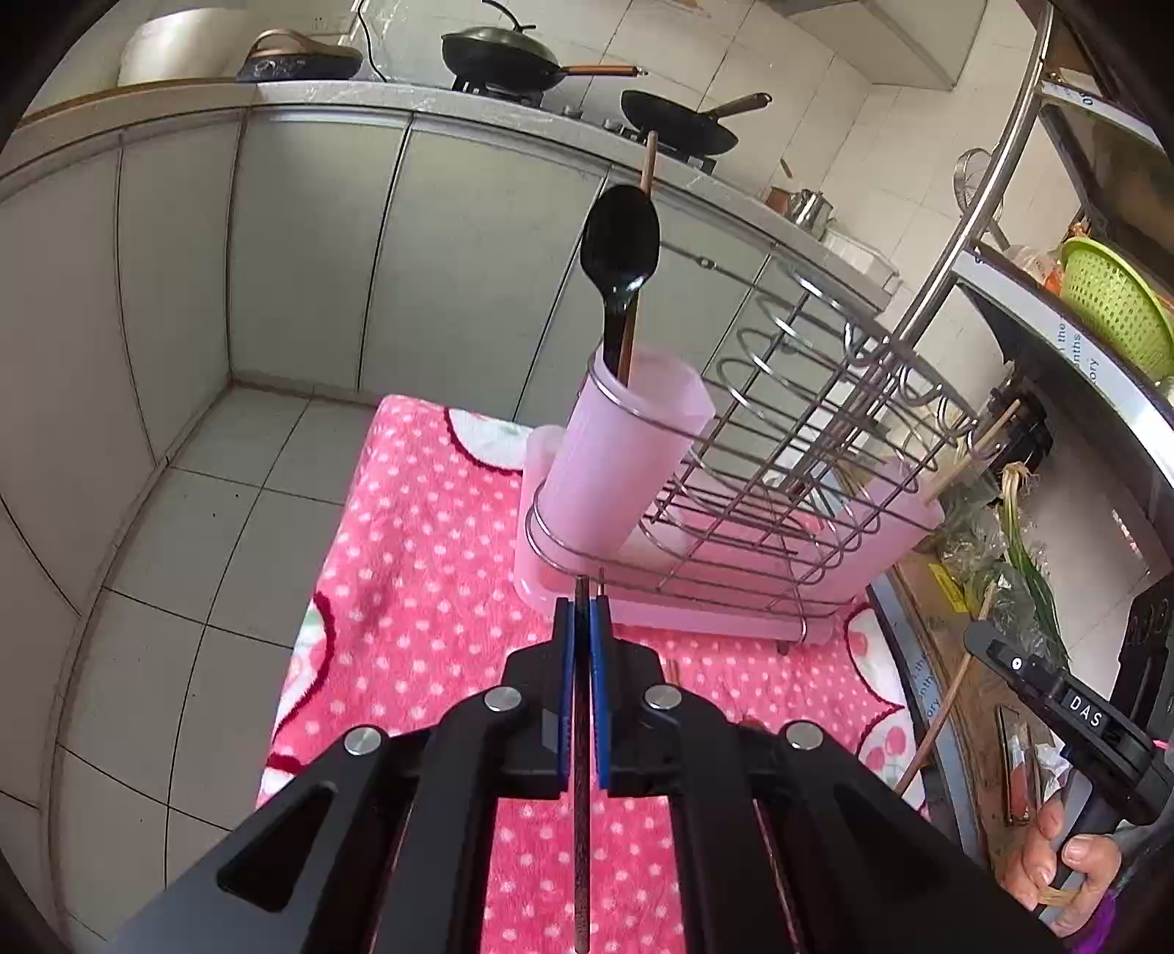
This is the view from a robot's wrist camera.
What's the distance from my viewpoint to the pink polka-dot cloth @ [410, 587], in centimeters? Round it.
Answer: Approx. 26cm
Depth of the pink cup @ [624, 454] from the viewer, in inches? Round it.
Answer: Approx. 8in
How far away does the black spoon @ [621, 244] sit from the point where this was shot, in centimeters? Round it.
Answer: Approx. 17cm
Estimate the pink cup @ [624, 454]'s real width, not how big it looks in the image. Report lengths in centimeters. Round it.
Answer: Approx. 5cm
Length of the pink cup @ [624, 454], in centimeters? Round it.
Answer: Approx. 12cm
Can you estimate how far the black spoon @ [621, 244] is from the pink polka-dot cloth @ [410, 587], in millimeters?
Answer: Approx. 224mm
